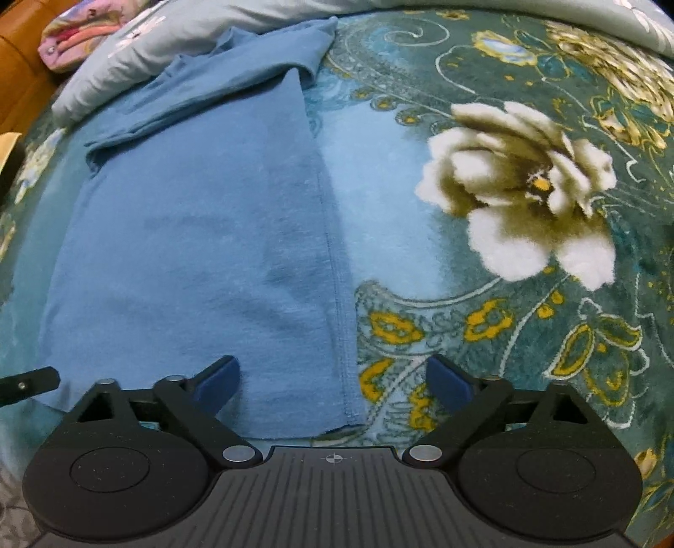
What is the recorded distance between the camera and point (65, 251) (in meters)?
0.259

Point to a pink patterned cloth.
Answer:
[76, 38]

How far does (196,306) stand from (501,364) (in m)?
0.184

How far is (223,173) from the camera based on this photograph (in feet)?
0.756

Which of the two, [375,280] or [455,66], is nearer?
[375,280]

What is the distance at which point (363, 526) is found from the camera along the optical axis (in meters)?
0.039

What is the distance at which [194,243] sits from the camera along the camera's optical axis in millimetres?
210

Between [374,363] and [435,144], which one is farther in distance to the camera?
[435,144]

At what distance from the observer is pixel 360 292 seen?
0.171 m

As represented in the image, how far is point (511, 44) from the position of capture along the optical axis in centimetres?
22.8

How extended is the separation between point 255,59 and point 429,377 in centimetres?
32.6

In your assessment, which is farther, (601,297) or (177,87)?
(177,87)

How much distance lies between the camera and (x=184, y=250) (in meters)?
0.210

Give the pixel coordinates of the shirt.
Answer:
(202,235)

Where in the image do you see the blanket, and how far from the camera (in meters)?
[505,210], 0.167 meters

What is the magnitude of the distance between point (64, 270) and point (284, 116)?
282 mm

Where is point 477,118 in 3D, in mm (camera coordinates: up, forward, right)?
(129, 196, 109)

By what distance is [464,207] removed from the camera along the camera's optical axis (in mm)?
174

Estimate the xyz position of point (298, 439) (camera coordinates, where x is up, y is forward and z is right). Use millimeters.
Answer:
(-78, 149, -18)

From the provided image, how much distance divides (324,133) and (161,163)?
0.542 ft
